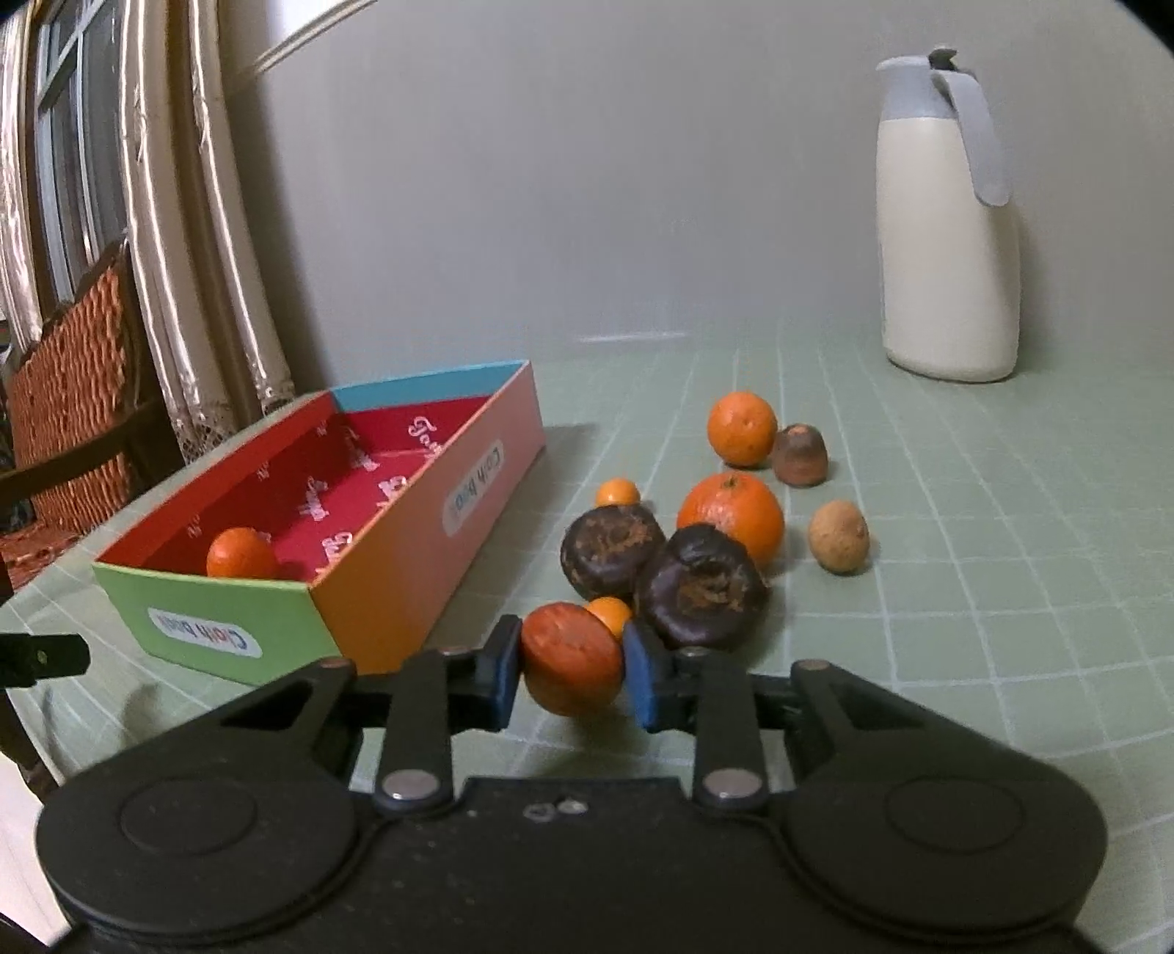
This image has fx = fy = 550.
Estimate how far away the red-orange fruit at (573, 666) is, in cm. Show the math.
True size ~ 2.8 cm
Edges: (567, 602), (578, 717)
Size in the image = sqrt((578 - 567)**2 + (717 - 602)**2) = 116 px
Depth = focal length * true size / size in the image = 550 * 2.8 / 116 = 13.3 cm
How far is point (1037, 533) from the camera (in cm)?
18.7
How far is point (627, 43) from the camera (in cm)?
41.2
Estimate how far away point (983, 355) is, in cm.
33.1
